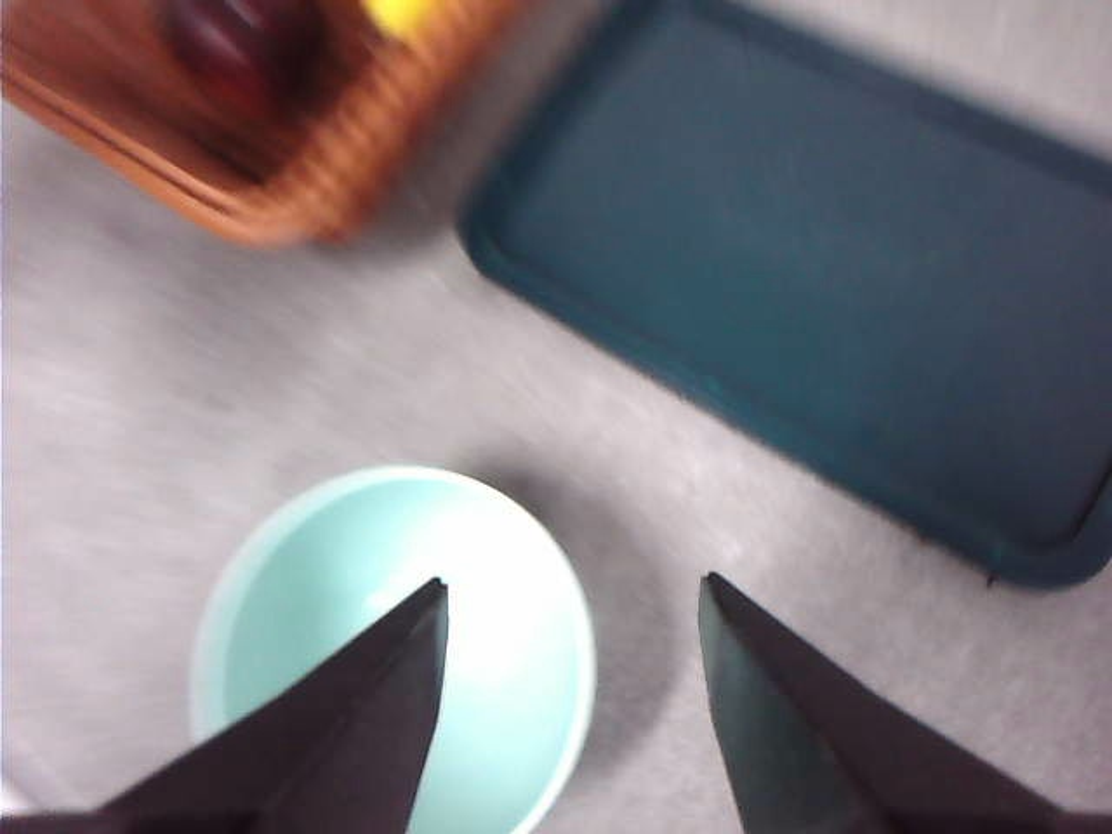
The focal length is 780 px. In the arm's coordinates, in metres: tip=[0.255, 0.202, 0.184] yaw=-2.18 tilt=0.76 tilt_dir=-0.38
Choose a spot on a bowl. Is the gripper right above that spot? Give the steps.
Bowl: pixel (504, 635)
Going straight down, the gripper lands at: (664, 666)
Error right in the image ≈ -0.056 m
Error up in the image ≈ 0.011 m
Image right, in the arm's axes = (cos(yaw), sin(yaw)) = (cos(-2.18), sin(-2.18)) = (-0.572, -0.820)
Image up, in the arm's axes = (-sin(yaw), cos(yaw)) = (0.820, -0.572)
Move = error right × image right + error up × image up = -0.056 × (-0.572, -0.820) + 0.011 × (0.820, -0.572) = (0.041, 0.040) m
New position = tip + move = (0.255, 0.202) + (0.041, 0.040) = (0.296, 0.242) m
Length of the move = √(0.041² + 0.040²) = 0.057 m
Lined up (within 0.02 m)? 0.057 ≥ 0.02, so no
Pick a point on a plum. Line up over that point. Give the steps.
Plum: pixel (233, 37)
Going straight down, the gripper lands at: (664, 666)
Error right in the image ≈ -0.158 m
Error up in the image ≈ 0.236 m
Image right, in the arm's axes = (cos(yaw), sin(yaw)) = (cos(-2.18), sin(-2.18)) = (-0.572, -0.820)
Image up, in the arm's axes = (-sin(yaw), cos(yaw)) = (0.820, -0.572)
Move = error right × image right + error up × image up = -0.158 × (-0.572, -0.820) + 0.236 × (0.820, -0.572) = (0.284, -0.005) m
New position = tip + move = (0.255, 0.202) + (0.284, -0.005) = (0.539, 0.197) m
Length of the move = √(0.284² + (-0.005)²) = 0.284 m
Lined up to begin with (within 0.02 m)? 0.284 ≥ 0.02, so no
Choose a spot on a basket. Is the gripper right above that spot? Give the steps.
Basket: pixel (261, 167)
Going straight down, the gripper lands at: (664, 666)
Error right in the image ≈ -0.168 m
Error up in the image ≈ 0.209 m
Image right, in the arm's axes = (cos(yaw), sin(yaw)) = (cos(-2.18), sin(-2.18)) = (-0.572, -0.820)
Image up, in the arm's axes = (-sin(yaw), cos(yaw)) = (0.820, -0.572)
Move = error right × image right + error up × image up = -0.168 × (-0.572, -0.820) + 0.209 × (0.820, -0.572) = (0.267, 0.018) m
New position = tip + move = (0.255, 0.202) + (0.267, 0.018) = (0.522, 0.220) m
Length of the move = √(0.267² + 0.018²) = 0.268 m
Lined up (within 0.02 m)? 0.268 ≥ 0.02, so no
